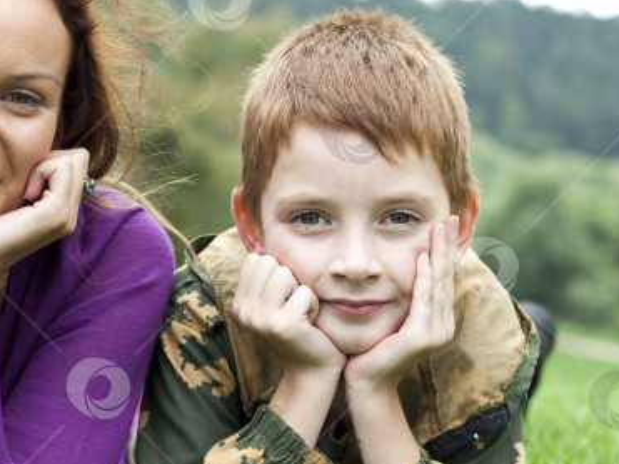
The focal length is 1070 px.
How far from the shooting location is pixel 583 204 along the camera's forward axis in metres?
72.0

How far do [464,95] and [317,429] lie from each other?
108 centimetres

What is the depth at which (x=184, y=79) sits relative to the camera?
30.8 metres

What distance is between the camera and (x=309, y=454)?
109 inches

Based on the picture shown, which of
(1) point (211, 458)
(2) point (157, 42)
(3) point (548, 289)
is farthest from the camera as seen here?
(3) point (548, 289)

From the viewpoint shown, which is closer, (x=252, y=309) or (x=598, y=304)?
(x=252, y=309)

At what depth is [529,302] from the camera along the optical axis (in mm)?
5210

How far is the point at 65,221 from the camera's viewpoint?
276 cm

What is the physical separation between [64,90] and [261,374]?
0.99 metres

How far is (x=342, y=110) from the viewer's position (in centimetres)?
284

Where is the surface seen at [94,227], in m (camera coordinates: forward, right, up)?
(3.10, -0.63, 0.01)

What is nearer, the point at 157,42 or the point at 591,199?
the point at 157,42

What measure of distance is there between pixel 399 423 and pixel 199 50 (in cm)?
2991

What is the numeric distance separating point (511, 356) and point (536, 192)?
210 ft

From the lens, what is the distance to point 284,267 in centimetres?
281

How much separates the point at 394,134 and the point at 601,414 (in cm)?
296

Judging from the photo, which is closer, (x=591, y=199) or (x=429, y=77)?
(x=429, y=77)

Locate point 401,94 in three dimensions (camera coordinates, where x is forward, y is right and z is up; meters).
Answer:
(2.89, 0.24, 0.36)

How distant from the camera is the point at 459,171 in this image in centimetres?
303

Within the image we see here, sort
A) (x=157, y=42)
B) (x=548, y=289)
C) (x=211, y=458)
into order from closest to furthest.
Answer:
(x=211, y=458)
(x=157, y=42)
(x=548, y=289)

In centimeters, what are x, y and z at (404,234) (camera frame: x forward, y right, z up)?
(285, 25, -1)

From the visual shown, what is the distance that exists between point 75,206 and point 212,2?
47.8 inches

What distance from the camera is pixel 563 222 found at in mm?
67152
